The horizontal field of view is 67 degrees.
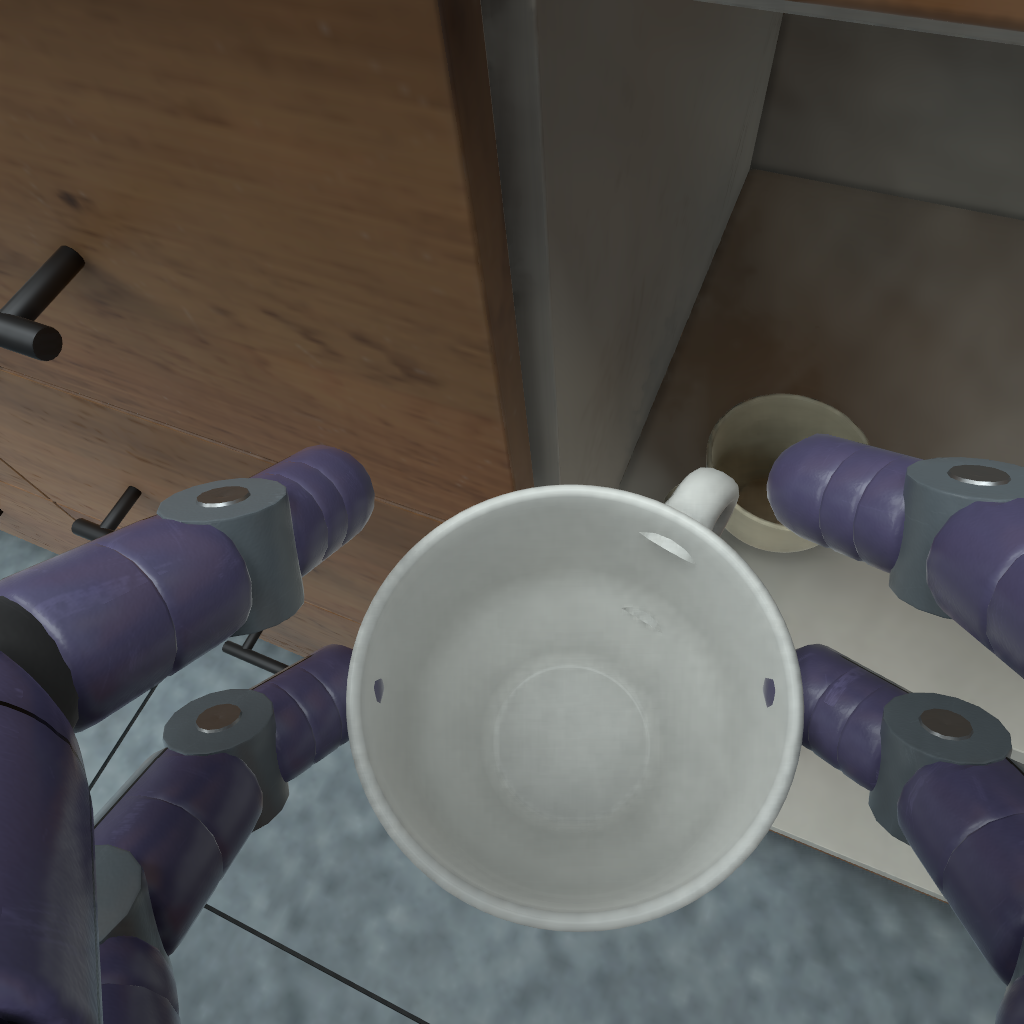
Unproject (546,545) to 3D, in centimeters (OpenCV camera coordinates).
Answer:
(0.8, 0.8, 18.5)

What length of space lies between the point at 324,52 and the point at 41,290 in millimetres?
165

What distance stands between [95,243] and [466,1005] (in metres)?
0.739

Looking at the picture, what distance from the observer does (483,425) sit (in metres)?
0.264

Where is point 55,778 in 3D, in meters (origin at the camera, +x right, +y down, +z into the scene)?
(-0.039, 0.023, 0.066)

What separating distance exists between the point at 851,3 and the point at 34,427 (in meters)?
0.528

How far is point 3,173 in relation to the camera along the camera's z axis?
0.252 meters

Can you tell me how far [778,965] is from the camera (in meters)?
0.726

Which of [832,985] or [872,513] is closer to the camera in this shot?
[872,513]

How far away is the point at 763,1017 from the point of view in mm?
707

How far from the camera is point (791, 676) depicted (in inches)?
5.71

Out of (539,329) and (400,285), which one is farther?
(539,329)

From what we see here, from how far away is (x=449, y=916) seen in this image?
76.9 cm

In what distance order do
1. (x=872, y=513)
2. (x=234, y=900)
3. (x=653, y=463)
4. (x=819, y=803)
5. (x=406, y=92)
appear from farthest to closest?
1. (x=234, y=900)
2. (x=819, y=803)
3. (x=653, y=463)
4. (x=406, y=92)
5. (x=872, y=513)

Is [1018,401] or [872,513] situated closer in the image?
[872,513]

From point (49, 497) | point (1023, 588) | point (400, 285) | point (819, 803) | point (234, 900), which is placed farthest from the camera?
point (234, 900)

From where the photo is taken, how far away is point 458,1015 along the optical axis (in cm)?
72.7

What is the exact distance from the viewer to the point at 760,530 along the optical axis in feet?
1.314

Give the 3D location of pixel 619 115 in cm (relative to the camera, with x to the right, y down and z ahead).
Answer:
(3.3, -12.1, 23.4)

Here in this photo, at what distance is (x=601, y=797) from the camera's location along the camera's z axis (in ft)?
0.621

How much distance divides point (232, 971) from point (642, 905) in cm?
80.2

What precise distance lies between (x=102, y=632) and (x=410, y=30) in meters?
0.126

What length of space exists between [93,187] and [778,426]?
359 mm
